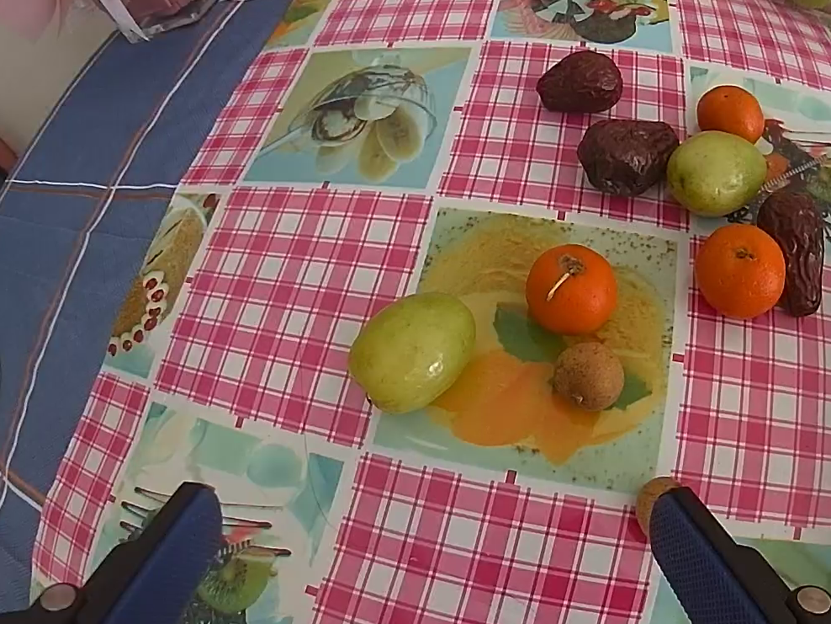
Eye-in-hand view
* **width of the longan @ (587,376) in scene:** 1 in
* **the longan @ (587,376) to the checked tablecloth @ (465,584) straight line:** 3 in
* **sensor-to-checked tablecloth @ (465,584) distance:** 7 in
